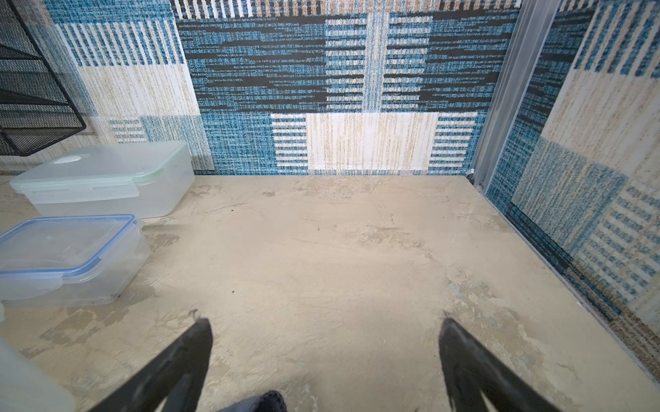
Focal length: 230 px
Could the gripper sweep through the whole left half of the photo and hit the part of the translucent rectangular plastic tub located at (127, 178)? -> yes
Is the pixel column number of the small blue-rimmed lunch box located at (72, 261) lower than that of the image's centre column? -> yes
